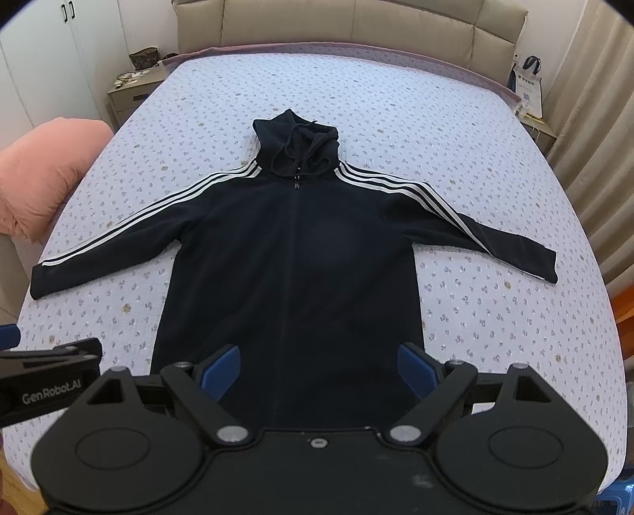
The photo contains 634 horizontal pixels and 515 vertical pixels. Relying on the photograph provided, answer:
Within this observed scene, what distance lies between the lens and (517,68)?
4.142 ft

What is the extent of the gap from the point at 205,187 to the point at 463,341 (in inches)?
26.98

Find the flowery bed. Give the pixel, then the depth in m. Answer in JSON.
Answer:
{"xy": [495, 166], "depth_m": 0.843}

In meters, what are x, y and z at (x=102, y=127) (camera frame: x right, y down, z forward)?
(-0.920, -0.647, 0.875)

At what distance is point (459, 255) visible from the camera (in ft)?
2.088

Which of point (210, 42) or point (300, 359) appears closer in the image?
point (300, 359)

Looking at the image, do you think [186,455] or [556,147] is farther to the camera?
[556,147]

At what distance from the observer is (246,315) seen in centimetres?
53.0

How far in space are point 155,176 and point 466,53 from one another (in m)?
1.634

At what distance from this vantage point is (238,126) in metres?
0.823

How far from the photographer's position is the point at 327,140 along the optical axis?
0.727 meters

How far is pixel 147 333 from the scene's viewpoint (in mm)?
505

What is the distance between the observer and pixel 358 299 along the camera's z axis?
0.562 meters

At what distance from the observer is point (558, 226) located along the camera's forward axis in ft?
2.445

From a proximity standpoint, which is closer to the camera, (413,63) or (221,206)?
(221,206)

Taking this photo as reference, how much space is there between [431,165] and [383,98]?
1.379ft

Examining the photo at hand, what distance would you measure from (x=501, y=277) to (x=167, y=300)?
29.48 inches

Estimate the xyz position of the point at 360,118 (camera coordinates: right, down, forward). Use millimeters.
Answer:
(142, -545, 884)
